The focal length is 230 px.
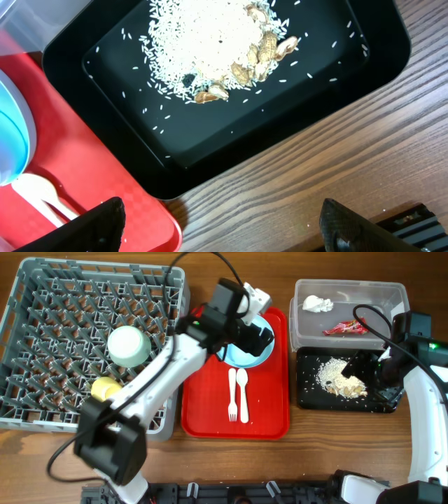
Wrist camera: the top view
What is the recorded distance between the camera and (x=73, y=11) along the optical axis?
0.714 ft

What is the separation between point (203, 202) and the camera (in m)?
0.290

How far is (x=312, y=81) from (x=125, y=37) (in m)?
0.190

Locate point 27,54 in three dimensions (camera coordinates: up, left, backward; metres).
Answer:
(0.076, 0.209, -0.241)

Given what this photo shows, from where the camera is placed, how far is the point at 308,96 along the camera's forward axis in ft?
0.739

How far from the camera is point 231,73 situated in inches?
8.76

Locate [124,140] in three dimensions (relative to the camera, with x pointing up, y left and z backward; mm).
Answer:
(-17, 106, -245)

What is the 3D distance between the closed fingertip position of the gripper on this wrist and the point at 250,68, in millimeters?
153

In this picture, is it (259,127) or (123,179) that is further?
(123,179)

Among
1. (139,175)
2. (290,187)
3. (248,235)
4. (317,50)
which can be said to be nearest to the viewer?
(317,50)

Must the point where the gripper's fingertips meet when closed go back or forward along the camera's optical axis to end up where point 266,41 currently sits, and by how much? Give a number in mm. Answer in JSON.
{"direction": "forward", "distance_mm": 107}

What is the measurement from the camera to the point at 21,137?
0.868 ft

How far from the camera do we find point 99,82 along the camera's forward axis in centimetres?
24.5

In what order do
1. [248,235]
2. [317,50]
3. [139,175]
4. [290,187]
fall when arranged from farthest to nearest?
[248,235]
[290,187]
[139,175]
[317,50]

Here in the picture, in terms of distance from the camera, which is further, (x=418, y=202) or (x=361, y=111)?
(x=418, y=202)

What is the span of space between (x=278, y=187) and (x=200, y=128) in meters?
0.117

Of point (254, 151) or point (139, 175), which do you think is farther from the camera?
point (139, 175)

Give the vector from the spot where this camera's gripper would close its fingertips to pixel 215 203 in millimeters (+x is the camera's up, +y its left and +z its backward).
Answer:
(-64, 8, -194)

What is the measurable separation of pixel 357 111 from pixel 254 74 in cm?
11.3

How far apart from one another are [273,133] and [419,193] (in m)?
0.187

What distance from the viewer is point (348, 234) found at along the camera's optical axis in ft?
0.242

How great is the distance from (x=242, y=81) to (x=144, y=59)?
0.336 ft

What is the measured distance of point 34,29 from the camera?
0.223 metres

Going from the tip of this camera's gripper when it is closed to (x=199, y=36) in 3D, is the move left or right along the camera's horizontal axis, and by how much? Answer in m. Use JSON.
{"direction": "left", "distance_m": 0.021}

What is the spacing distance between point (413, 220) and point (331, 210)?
253 mm

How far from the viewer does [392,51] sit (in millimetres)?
181

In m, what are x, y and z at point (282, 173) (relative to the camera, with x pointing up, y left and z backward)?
(-0.055, -0.070, -0.263)
